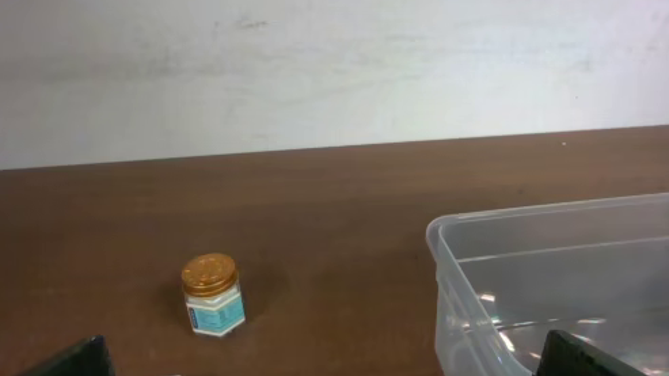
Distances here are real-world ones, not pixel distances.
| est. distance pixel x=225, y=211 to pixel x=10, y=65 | 34 cm |
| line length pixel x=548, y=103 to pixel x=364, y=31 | 29 cm |
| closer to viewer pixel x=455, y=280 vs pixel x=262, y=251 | Pixel x=455, y=280 |
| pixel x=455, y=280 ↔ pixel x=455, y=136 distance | 45 cm |
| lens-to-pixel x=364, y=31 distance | 57 cm |
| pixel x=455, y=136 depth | 65 cm |
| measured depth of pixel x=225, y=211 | 48 cm |
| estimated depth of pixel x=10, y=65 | 54 cm |
